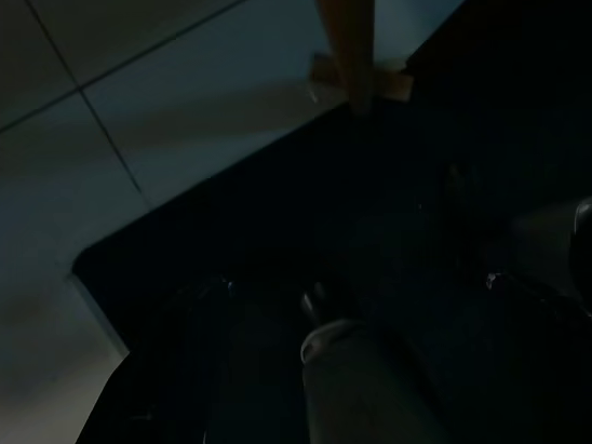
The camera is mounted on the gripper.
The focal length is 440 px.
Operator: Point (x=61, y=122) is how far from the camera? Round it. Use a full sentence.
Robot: Along the camera's viewing axis, point (x=61, y=122) is 24 inches out.
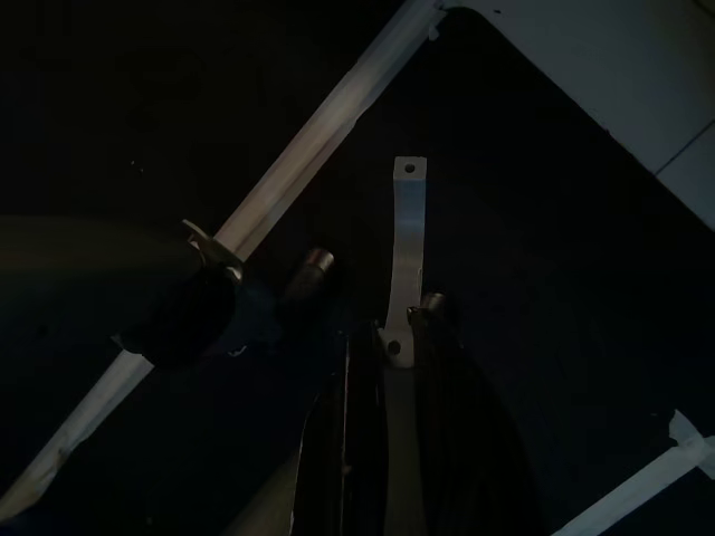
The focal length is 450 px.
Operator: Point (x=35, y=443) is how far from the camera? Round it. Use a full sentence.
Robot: Along the camera's viewing axis, point (x=35, y=443) is 27 inches out.
